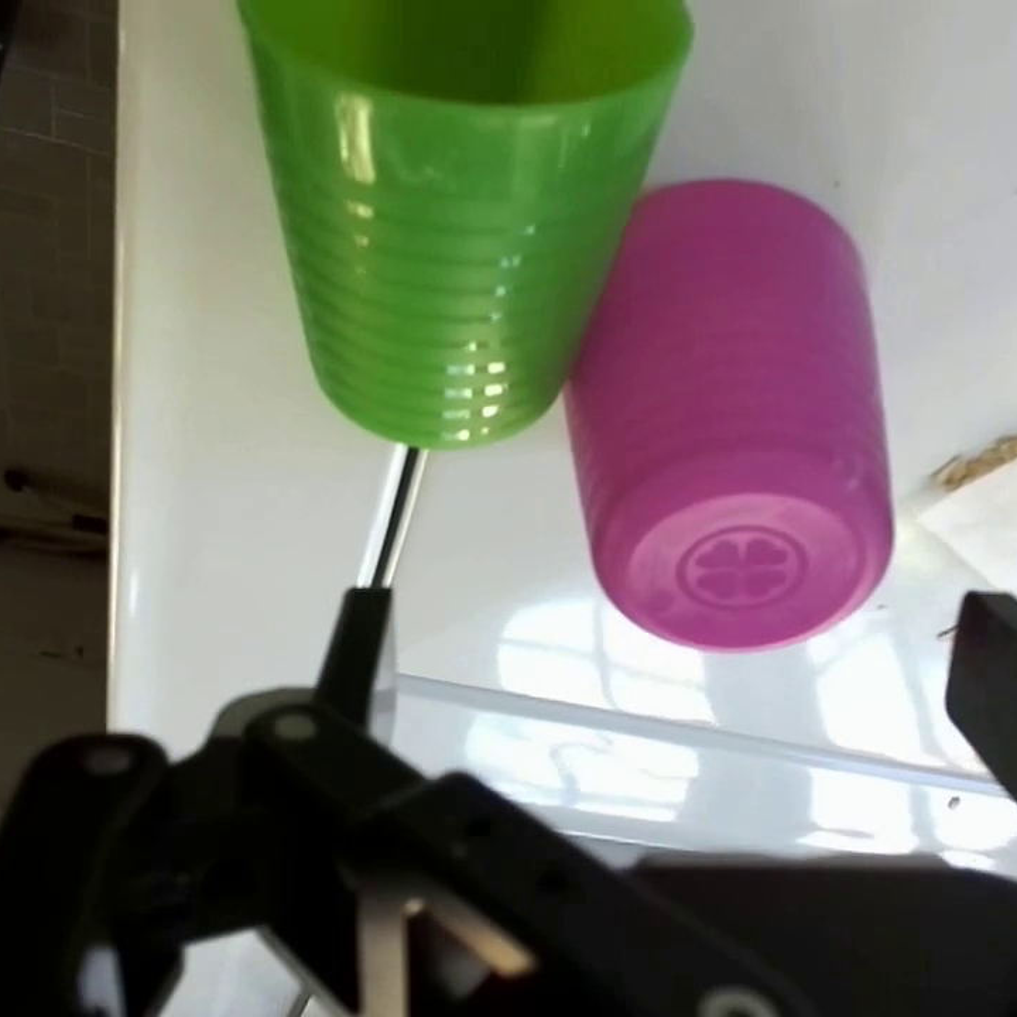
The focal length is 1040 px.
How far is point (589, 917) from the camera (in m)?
0.080
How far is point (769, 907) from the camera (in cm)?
9.0
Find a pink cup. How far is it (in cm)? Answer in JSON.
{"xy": [729, 383], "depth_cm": 19.6}
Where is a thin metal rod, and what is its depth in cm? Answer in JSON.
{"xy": [396, 517], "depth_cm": 31.9}
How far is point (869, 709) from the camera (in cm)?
38.3
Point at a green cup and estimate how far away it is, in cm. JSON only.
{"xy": [468, 256], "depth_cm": 17.1}
